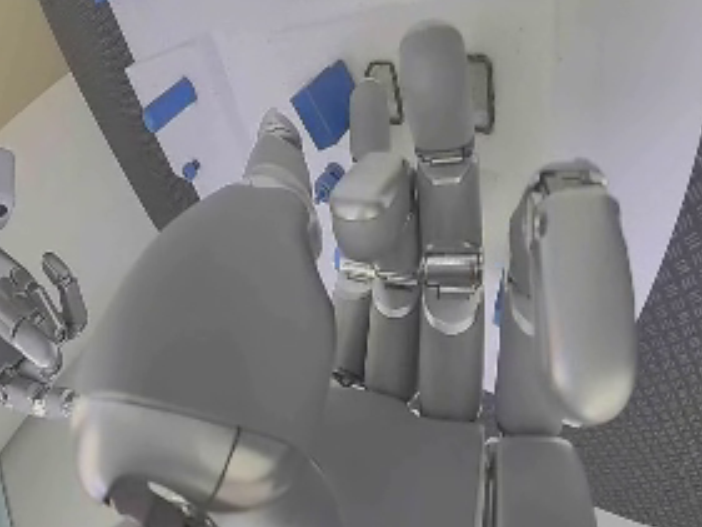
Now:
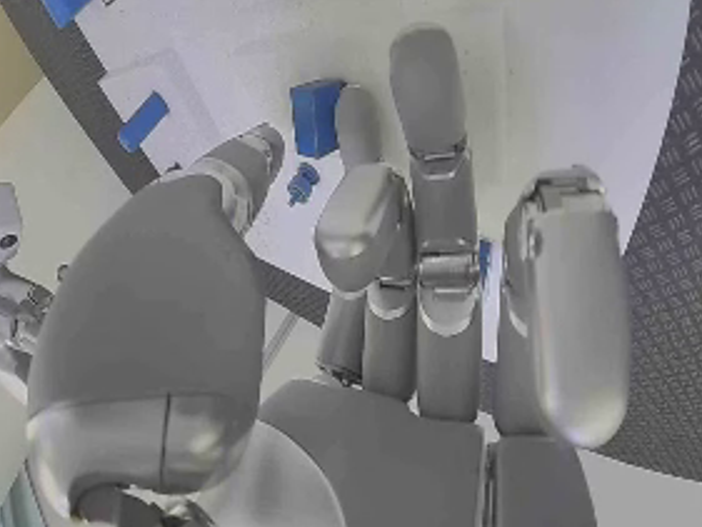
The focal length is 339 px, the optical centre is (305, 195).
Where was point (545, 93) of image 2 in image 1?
[592, 80]
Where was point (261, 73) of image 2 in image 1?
[301, 59]
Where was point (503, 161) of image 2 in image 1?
[546, 156]
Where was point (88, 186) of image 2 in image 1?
[96, 192]
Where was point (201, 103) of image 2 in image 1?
[229, 90]
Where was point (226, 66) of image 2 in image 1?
[264, 51]
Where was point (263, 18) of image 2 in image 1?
out of view
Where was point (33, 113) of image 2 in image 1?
[51, 109]
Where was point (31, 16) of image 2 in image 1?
[63, 1]
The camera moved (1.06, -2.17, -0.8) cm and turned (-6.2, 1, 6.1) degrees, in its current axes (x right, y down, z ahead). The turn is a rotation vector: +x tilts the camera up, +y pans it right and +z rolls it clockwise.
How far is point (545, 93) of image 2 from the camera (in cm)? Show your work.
Same point in image 1: (592, 80)
Lens distortion: too large to triangulate
Estimated depth ≈ 8.7 cm
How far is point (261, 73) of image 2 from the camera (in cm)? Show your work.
Same point in image 1: (301, 59)
Lens distortion: too large to triangulate
Estimated depth ≈ 16.2 cm
